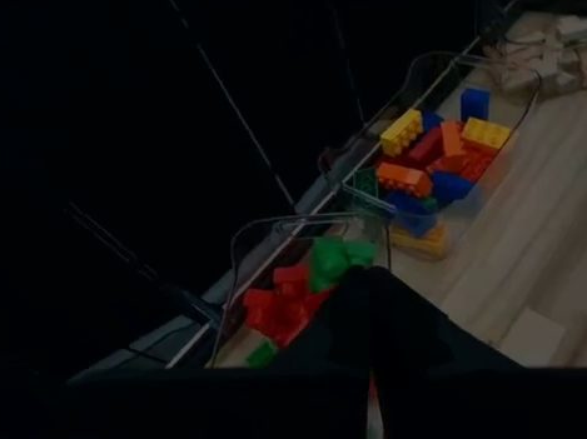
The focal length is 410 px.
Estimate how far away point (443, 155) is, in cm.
52.2
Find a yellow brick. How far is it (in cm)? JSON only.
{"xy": [483, 131], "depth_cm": 52.0}
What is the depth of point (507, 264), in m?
0.457
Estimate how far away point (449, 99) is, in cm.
63.1
